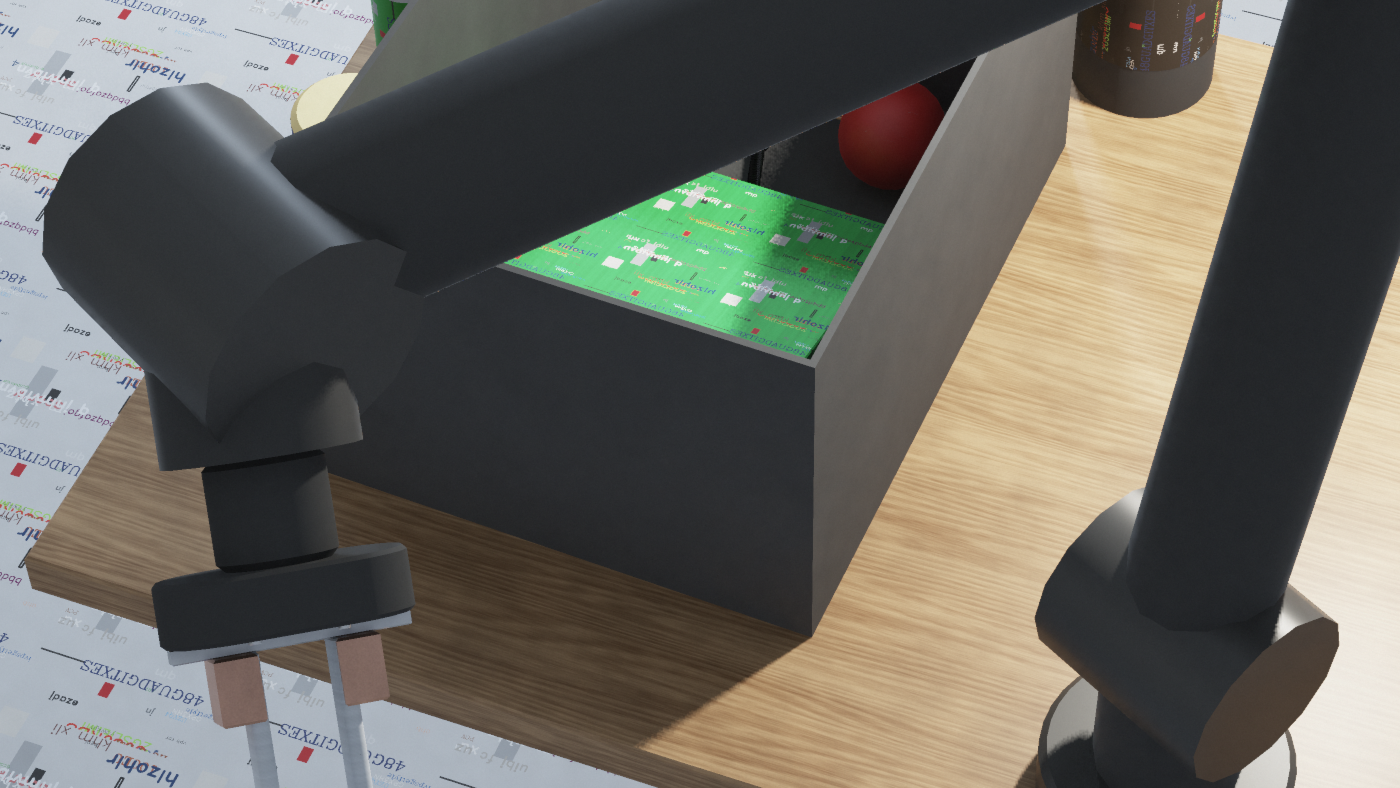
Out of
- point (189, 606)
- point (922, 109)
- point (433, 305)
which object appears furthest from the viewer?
point (922, 109)

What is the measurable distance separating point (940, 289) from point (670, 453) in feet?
0.655

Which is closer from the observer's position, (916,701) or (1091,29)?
(916,701)

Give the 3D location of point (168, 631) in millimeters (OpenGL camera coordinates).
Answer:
(-197, -88, -1263)

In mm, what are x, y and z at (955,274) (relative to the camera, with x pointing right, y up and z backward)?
(141, 66, -1886)

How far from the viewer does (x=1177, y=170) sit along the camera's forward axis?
2.046m

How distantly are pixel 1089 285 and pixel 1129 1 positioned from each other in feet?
0.559

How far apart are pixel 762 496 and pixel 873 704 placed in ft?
0.437

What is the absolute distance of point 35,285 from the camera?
9.569 feet

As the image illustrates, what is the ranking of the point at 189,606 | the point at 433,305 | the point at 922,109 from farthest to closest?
the point at 922,109, the point at 433,305, the point at 189,606

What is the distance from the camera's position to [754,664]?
1.815 m

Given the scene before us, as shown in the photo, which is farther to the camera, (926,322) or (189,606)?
(926,322)

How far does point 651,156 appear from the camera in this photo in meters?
1.264

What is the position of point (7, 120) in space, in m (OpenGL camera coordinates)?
(-0.618, 0.244, -3.047)

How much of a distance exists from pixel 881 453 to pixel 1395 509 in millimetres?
287

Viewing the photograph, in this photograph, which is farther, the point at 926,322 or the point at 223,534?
the point at 926,322

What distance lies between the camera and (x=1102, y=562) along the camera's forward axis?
1.629m

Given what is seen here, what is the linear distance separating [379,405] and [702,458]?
19.6cm

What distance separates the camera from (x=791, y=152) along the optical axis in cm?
205.7

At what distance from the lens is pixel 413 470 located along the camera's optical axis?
1868 mm

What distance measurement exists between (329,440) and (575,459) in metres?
0.541

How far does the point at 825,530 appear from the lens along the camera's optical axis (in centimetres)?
178.1

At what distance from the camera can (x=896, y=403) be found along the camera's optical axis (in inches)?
72.67
